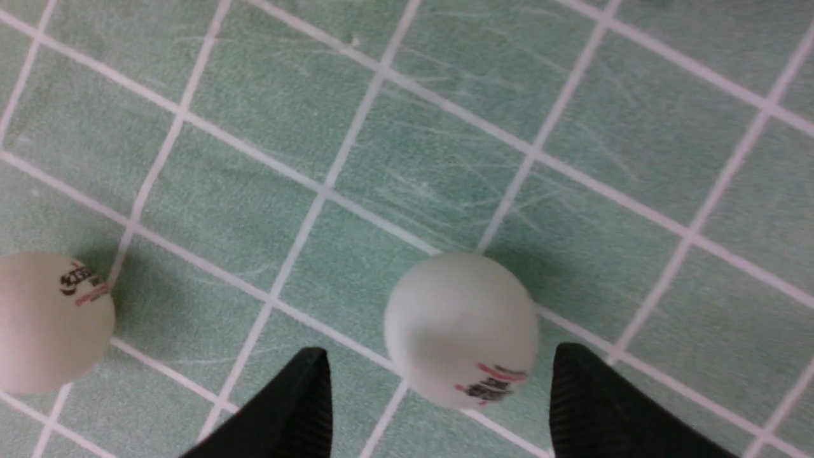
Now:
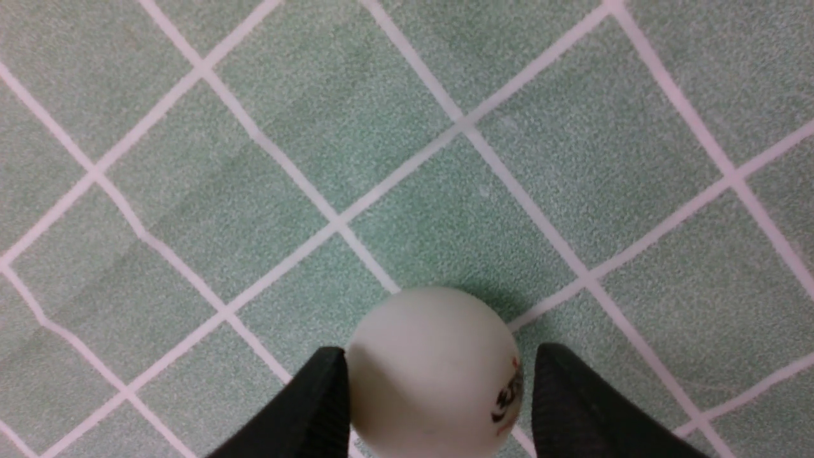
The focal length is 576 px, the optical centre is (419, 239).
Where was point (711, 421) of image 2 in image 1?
[281, 299]
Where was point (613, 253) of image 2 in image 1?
[141, 199]
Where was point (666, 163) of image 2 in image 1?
[138, 120]
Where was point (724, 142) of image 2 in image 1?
[165, 89]
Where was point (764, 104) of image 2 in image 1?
[173, 52]
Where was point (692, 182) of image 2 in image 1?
[162, 126]
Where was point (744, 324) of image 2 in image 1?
[257, 213]
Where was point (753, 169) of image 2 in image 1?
[194, 100]
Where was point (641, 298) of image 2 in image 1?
[178, 224]
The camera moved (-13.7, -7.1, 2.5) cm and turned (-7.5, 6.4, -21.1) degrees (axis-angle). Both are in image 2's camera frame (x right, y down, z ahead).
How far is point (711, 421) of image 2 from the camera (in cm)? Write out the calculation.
Same point in image 1: (281, 299)
Lens distortion: small
Corrected for the turn = (281, 299) rotated by (7.5, -6.4, 21.1) degrees = (213, 158)
Shift in x = 213 - 711 = -498 px
Pixels from centre = 213 - 419 = -206 px
Depth = (focal length * move right - pixels from centre * move ahead) / shift = (576 * (-13.7) - (-206) * 2.5) / (-498) = (-7891.2 - (-515)) / (-498) = -7376.2 / (-498) = 14.8 cm
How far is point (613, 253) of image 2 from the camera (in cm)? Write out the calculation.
Same point in image 1: (141, 199)
Lens distortion: small
Corrected for the turn = (141, 199) rotated by (7.5, -6.4, 21.1) degrees = (100, -1)
Shift in x = 100 - 613 = -513 px
Pixels from centre = 100 - 419 = -319 px
Depth = (focal length * move right - pixels from centre * move ahead) / shift = (576 * (-13.7) - (-319) * 2.5) / (-513) = (-7891.2 - (-797.5)) / (-513) = -7093.7 / (-513) = 13.8 cm
